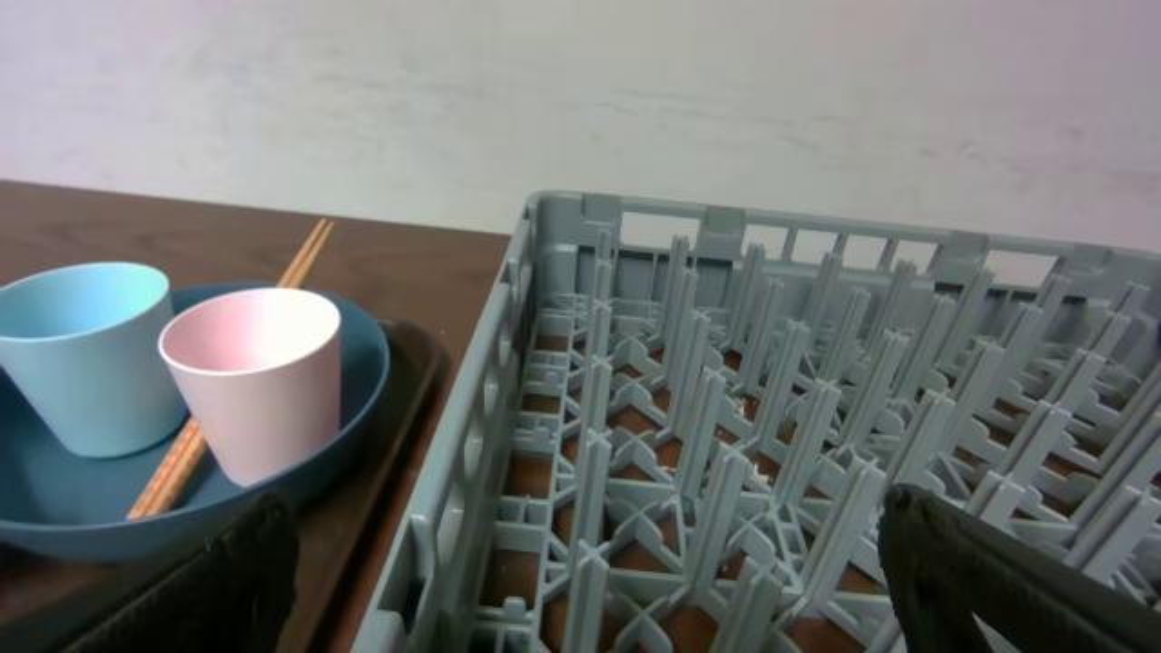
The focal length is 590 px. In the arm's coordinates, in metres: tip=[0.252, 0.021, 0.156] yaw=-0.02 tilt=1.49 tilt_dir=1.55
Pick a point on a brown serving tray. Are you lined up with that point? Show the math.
Brown serving tray: at (39, 579)
Spot straight below the gripper: below the image
Error right in the image ≈ -0.223 m
Error up in the image ≈ 0.100 m
Image right, in the arm's axes = (cos(yaw), sin(yaw)) = (cos(-0.02), sin(-0.02)) = (1.000, -0.020)
Image up, in the arm's axes = (-sin(yaw), cos(yaw)) = (0.020, 1.000)
Move = error right · image right + error up · image up = -0.223 · (1.000, -0.020) + 0.100 · (0.020, 1.000) = (-0.221, 0.104) m
New position = tip + move = (0.252, 0.021) + (-0.221, 0.104) = (0.031, 0.125) m
Distance to move = √((-0.221)² + 0.104²) = 0.244 m
Lined up (within 0.02 m)? 0.244 ≥ 0.02, so no
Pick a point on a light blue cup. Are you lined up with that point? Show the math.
Light blue cup: at (86, 314)
Spot straight below the gripper: below the image
Error right in the image ≈ -0.253 m
Error up in the image ≈ 0.202 m
Image right, in the arm's axes = (cos(yaw), sin(yaw)) = (cos(-0.02), sin(-0.02)) = (1.000, -0.020)
Image up, in the arm's axes = (-sin(yaw), cos(yaw)) = (0.020, 1.000)
Move = error right · image right + error up · image up = -0.253 · (1.000, -0.020) + 0.202 · (0.020, 1.000) = (-0.249, 0.207) m
New position = tip + move = (0.252, 0.021) + (-0.249, 0.207) = (0.003, 0.228) m
Distance to move = √((-0.249)² + 0.207²) = 0.324 m
Lined up (within 0.02 m)? 0.324 ≥ 0.02, so no
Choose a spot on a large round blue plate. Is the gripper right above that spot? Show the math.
Large round blue plate: at (69, 492)
Spot straight below the gripper: below the image
Error right in the image ≈ -0.242 m
Error up in the image ≈ 0.143 m
Image right, in the arm's axes = (cos(yaw), sin(yaw)) = (cos(-0.02), sin(-0.02)) = (1.000, -0.020)
Image up, in the arm's axes = (-sin(yaw), cos(yaw)) = (0.020, 1.000)
Move = error right · image right + error up · image up = -0.242 · (1.000, -0.020) + 0.143 · (0.020, 1.000) = (-0.239, 0.148) m
New position = tip + move = (0.252, 0.021) + (-0.239, 0.148) = (0.013, 0.169) m
Distance to move = √((-0.239)² + 0.148²) = 0.281 m
Lined up (within 0.02 m)? 0.281 ≥ 0.02, so no
